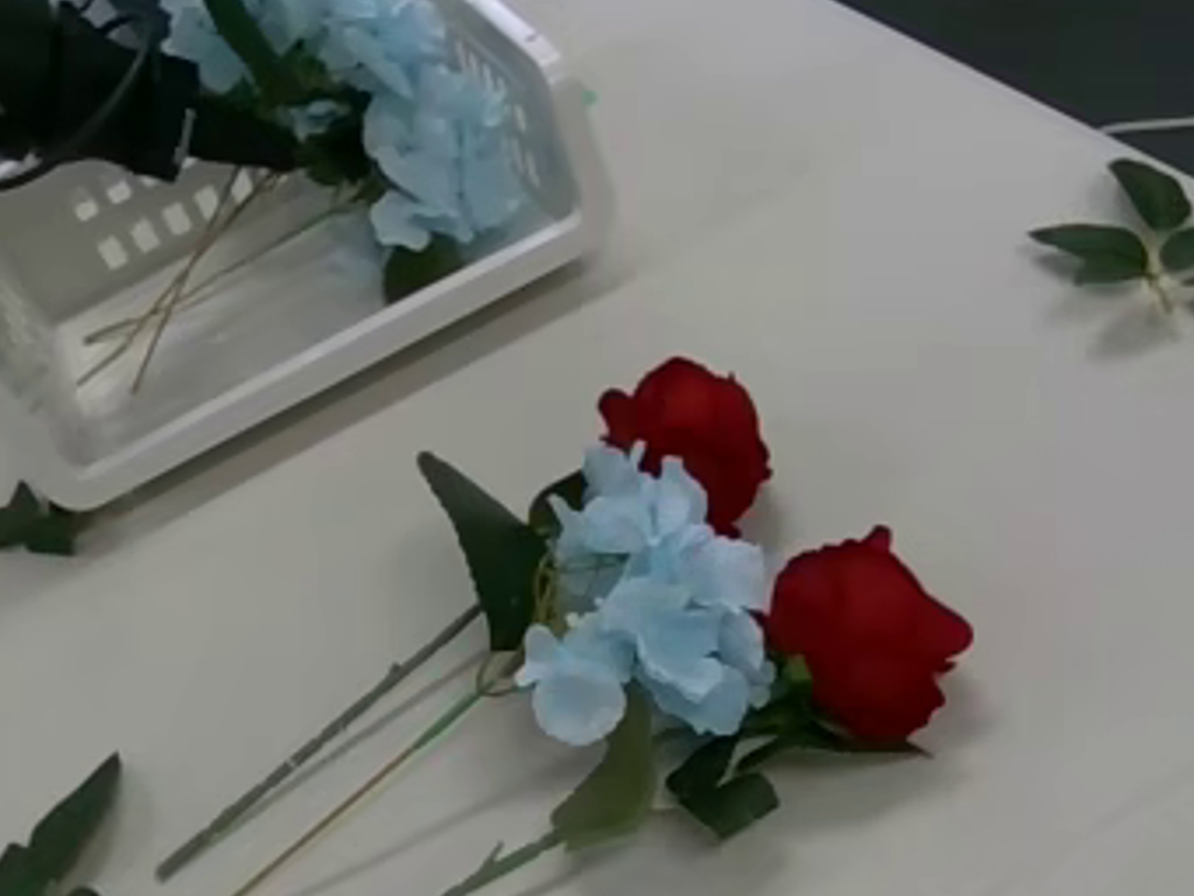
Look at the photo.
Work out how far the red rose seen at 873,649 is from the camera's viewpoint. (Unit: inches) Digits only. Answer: 20.1
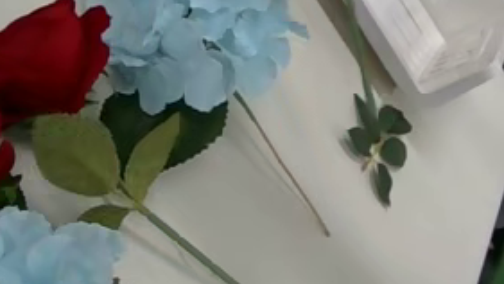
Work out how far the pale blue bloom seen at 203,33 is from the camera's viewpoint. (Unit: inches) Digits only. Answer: 19.0
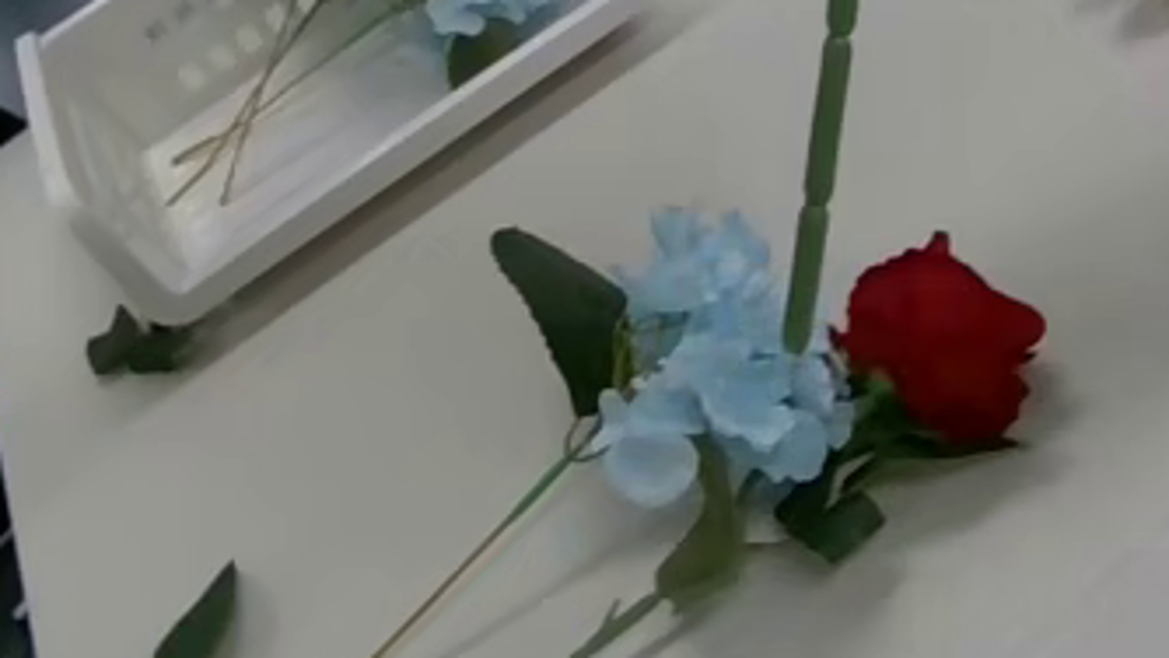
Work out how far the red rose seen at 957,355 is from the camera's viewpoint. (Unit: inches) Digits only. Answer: 20.4
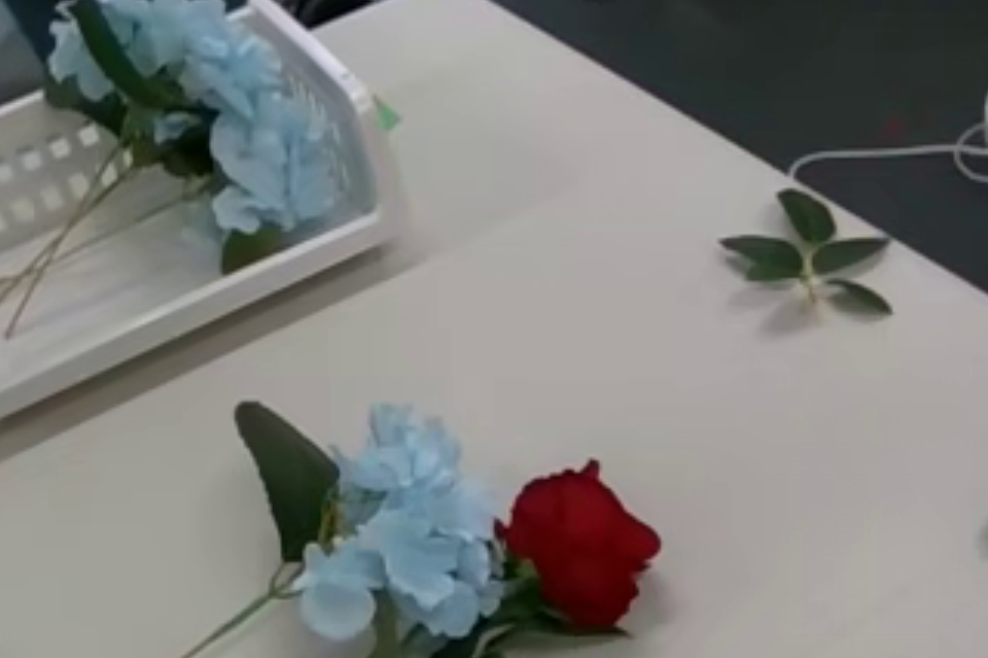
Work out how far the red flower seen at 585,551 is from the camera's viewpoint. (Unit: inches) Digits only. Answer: 23.1
